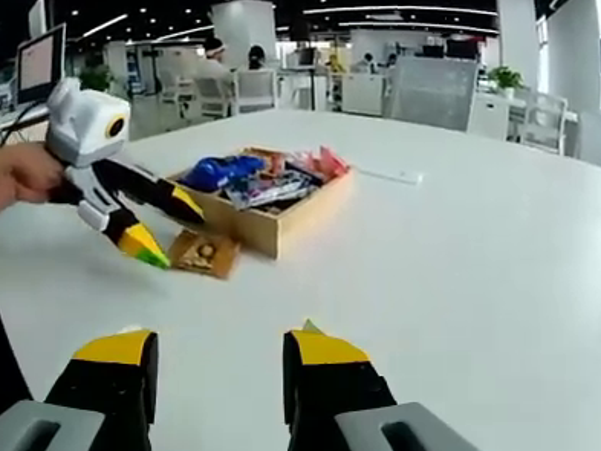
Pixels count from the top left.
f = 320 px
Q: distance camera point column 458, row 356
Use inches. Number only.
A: 8.4
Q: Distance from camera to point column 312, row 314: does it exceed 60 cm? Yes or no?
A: No.
